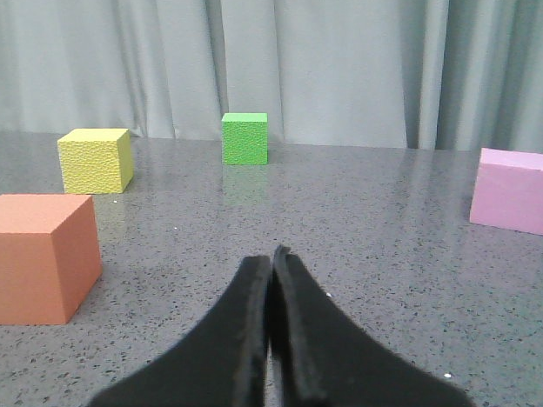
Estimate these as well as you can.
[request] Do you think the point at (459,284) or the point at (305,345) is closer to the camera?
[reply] Going with the point at (305,345).
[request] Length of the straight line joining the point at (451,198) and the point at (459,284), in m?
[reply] I get 0.18 meters.
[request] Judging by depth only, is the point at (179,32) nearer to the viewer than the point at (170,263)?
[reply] no
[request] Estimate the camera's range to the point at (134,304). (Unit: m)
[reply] The point at (134,304) sits about 0.28 meters away.
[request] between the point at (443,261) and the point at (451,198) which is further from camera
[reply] The point at (451,198), it's more distant.
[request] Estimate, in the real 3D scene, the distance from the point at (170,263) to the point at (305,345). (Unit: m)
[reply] Approximately 0.27 meters.
